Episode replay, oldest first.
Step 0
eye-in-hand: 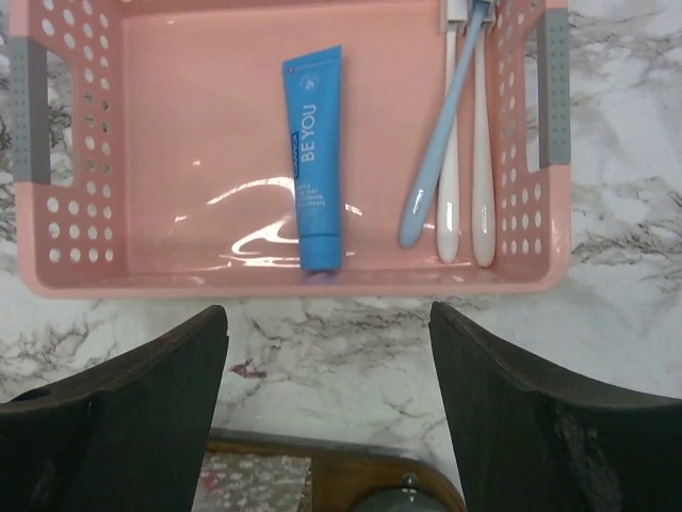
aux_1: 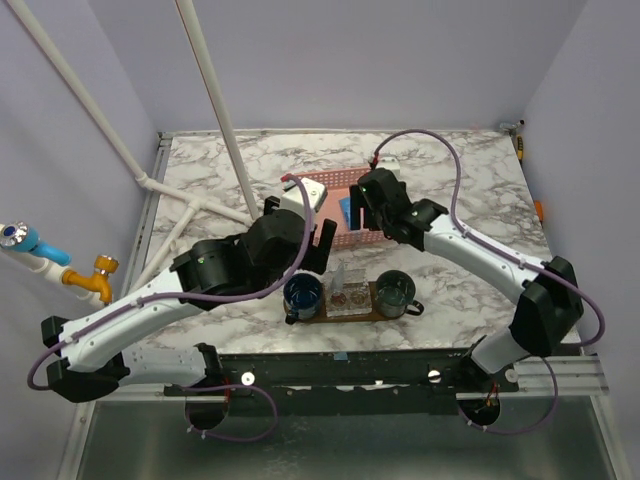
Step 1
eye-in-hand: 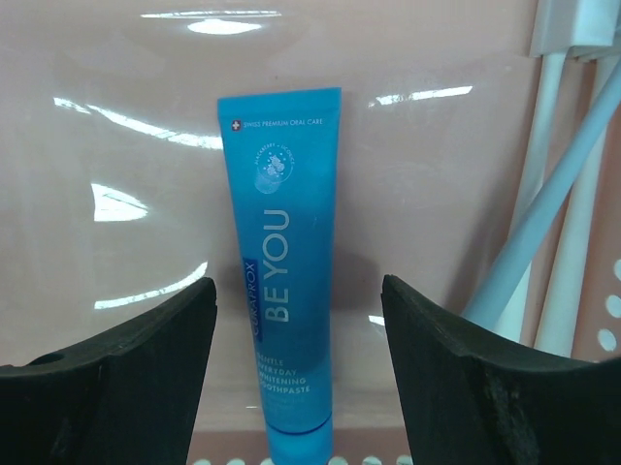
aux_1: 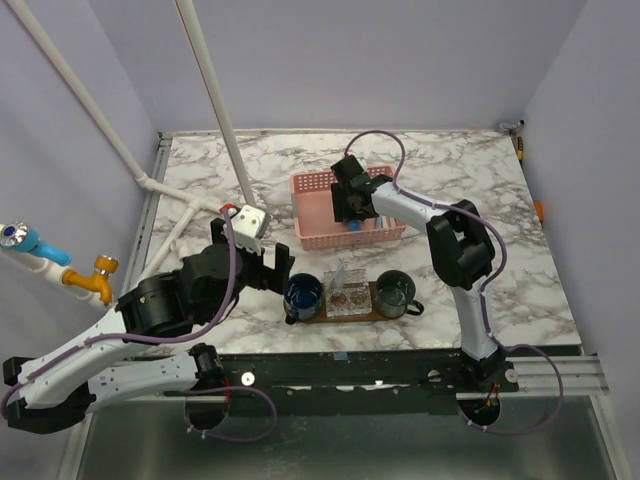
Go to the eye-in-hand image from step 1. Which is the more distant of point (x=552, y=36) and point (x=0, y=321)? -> Looking at point (x=552, y=36) and point (x=0, y=321), the one further back is point (x=0, y=321).
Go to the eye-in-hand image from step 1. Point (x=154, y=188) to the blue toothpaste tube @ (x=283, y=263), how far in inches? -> Point (x=154, y=188) and the blue toothpaste tube @ (x=283, y=263) are 2.4in apart.
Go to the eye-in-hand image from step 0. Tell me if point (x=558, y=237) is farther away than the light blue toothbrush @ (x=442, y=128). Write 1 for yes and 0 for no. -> 0
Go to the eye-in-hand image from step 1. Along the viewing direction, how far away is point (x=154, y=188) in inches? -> Seen from the camera, point (x=154, y=188) lies at a depth of 5.8in.
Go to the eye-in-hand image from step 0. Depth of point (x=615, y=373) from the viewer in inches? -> Point (x=615, y=373) sits 11.4in from the camera.
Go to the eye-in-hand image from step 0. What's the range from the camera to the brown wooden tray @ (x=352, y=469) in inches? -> The range from the camera to the brown wooden tray @ (x=352, y=469) is 10.9in.
